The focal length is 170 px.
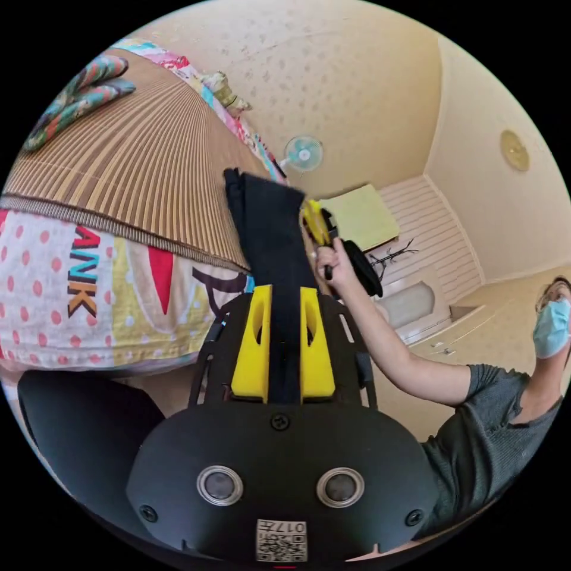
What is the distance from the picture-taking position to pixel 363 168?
162.0 centimetres

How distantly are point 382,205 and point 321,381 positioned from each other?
2.331 metres

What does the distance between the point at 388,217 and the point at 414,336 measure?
1551mm

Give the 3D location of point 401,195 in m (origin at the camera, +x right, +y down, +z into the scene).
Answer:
(1.661, -1.391, 1.896)

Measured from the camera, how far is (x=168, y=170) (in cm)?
15.9

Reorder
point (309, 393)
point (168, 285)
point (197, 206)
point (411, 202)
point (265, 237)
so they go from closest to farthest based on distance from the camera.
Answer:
1. point (309, 393)
2. point (168, 285)
3. point (197, 206)
4. point (265, 237)
5. point (411, 202)

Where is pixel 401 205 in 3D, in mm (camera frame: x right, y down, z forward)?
(1633, -1225, 1897)

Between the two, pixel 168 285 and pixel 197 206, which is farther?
pixel 197 206

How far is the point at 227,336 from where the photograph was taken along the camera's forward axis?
0.082 meters

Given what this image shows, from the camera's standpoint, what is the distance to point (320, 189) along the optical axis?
1810mm

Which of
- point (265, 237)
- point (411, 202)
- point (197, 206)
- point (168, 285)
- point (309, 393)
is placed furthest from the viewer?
point (411, 202)

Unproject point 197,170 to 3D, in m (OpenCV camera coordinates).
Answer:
(-0.162, -0.216, 0.229)

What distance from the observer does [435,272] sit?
1740 mm

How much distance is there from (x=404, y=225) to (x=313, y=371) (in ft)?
8.549

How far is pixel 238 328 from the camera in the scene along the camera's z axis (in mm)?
87

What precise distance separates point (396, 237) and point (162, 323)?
89.86 inches

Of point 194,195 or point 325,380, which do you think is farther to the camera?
point 194,195

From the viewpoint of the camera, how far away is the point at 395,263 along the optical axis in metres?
1.941

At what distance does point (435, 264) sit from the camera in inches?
68.71

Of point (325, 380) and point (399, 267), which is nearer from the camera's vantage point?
point (325, 380)

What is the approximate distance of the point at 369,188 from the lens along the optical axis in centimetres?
180.7

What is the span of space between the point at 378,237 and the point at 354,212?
0.423m
